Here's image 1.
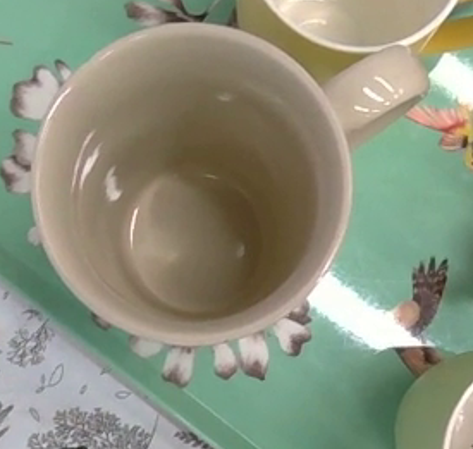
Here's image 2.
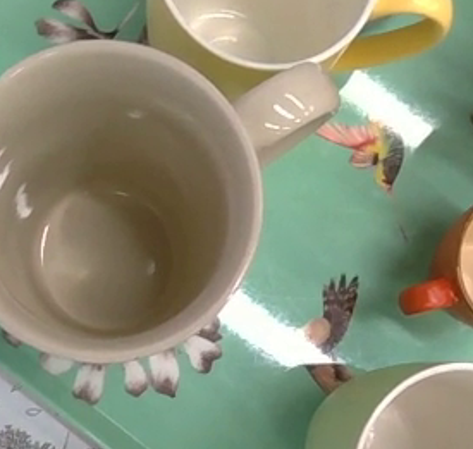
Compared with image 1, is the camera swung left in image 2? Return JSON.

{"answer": "no"}

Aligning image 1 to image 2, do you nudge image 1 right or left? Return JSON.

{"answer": "left"}

